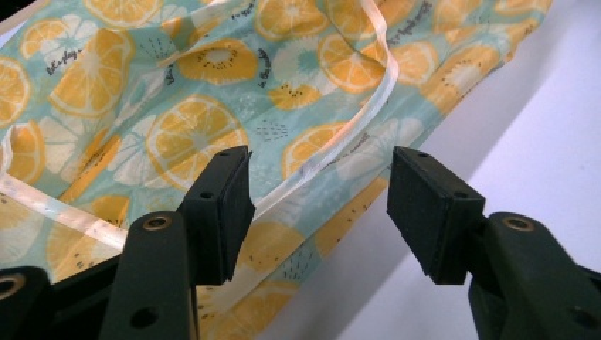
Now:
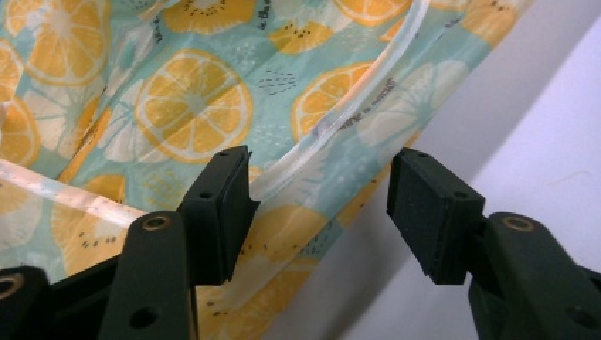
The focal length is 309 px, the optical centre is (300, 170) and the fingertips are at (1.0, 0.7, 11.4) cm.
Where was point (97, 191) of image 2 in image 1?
[98, 214]
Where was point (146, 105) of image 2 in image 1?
[157, 137]
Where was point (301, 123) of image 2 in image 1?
[290, 167]
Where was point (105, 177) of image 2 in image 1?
[111, 197]
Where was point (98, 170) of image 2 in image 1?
[105, 190]
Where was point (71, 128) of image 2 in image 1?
[78, 154]
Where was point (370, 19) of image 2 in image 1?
[352, 87]
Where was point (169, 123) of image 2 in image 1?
[174, 156]
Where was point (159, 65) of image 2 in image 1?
[171, 105]
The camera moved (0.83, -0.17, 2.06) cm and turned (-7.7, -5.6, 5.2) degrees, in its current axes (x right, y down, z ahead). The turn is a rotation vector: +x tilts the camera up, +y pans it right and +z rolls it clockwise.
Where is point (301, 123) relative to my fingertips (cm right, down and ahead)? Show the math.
In image 1: (290, 167)
Lens distortion: small
Without the rotation = (290, 167) rotated by (7.7, 5.6, -5.2) degrees = (318, 125)
Disparity in x = 318 − 301 = 17 px
Pixels from centre = 318 − 300 = 18 px
Depth = (focal length × move right − pixels from centre × move ahead) / disparity = (309 × 0.83 − 18 × 2.06) / 17 = (256.47 − 37.08) / 17 = 219.39 / 17 = 12.9 cm
Right of the camera = (x − centre x) × depth / focal length = (301 − 300) × 12.9 / 309 = 0.0 cm
Down from the camera = (y − centre y) × depth / focal length = (123 − 170) × 12.9 / 309 = -2.0 cm
From the fingertips = (right, down, depth) − fingertips = (0.0, -2.0, 12.9) − (1.0, 0.7, 11.4) = (-1.0, -2.7, 1.5) cm
Between the fingers? no
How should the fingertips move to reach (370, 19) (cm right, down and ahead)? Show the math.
In image 1: (352, 87)
Lens distortion: small, but there's too little parallax to triangulate reliably
Depth ≈ 13.5 cm
Right of the camera = (x − centre x) × depth / focal length = (370 − 300) × 13.5 / 309 = 3.1 cm
Down from the camera = (y − centre y) × depth / focal length = (19 − 170) × 13.5 / 309 = -6.6 cm
From the fingertips = (right, down, depth) − fingertips = (3.1, -6.6, 13.5) − (1.0, 0.7, 11.4) = (2.1, -7.3, 2.1) cm
Between the fingers? no
